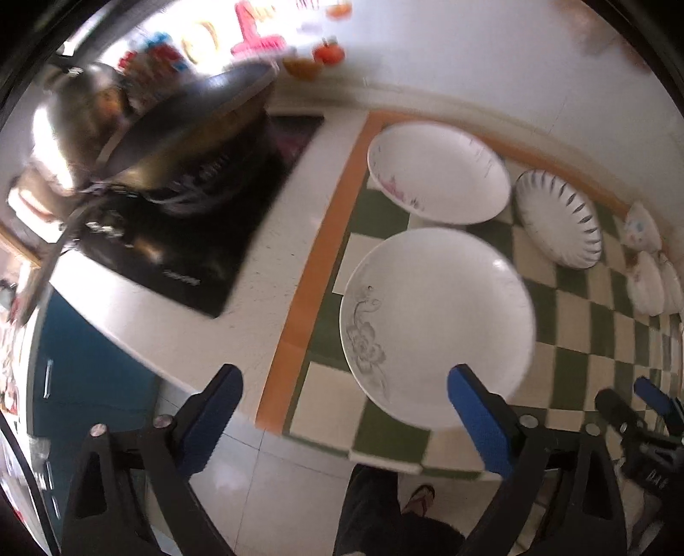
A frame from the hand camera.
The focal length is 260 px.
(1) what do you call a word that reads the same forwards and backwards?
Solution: it's called a palindrome.
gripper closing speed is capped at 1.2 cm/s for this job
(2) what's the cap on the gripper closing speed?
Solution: it's capped at 1.2 cm/s.
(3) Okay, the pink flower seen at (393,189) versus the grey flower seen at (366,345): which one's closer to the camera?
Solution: grey flower
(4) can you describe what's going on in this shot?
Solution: it's a kitchen seen from above, with a counter holding a cooktop and a big dark pan on the left. next to it there's a green and cream checkered surface with several pale dishes on it. part of a gripper and someone's leg and foot show up near the bottom.
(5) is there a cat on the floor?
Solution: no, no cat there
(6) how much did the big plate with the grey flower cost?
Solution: can't tell from a photo
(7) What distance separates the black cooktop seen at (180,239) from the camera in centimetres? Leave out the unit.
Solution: 37
